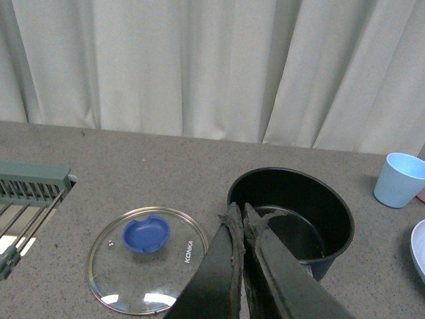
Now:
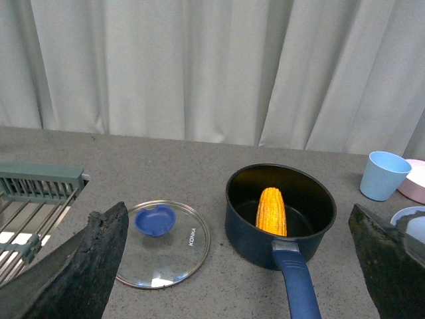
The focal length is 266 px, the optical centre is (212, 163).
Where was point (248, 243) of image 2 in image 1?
hidden
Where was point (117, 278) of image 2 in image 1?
[102, 302]
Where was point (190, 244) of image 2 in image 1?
[187, 261]
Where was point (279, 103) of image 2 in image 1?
[287, 97]
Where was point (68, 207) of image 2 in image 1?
[54, 210]
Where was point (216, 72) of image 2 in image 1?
[218, 62]
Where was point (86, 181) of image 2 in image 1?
[73, 183]
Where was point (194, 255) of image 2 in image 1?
[191, 272]
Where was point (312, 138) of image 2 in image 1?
[321, 136]
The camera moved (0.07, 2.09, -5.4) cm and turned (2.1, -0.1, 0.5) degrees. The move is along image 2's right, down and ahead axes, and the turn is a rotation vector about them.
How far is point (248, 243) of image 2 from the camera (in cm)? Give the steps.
Same point in image 1: hidden, so can't triangulate
Depth by eye ~ 38.5 cm
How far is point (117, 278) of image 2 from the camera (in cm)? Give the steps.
Same point in image 1: (102, 302)
Lens distortion: small
Corrected for the turn = (102, 302) rotated by (-2.1, 0.1, -0.5) degrees = (102, 316)
Shift in y = 316 - 278 = 38 px
Pixels from centre = 316 - 163 = 153 px
Depth = (focal length * move down - pixels from centre * move ahead) / shift = (266 * 2.09 - 153 * (-5.4)) / 38 = (555.94 - (-826.2)) / 38 = 1382.14 / 38 = 36.4 cm
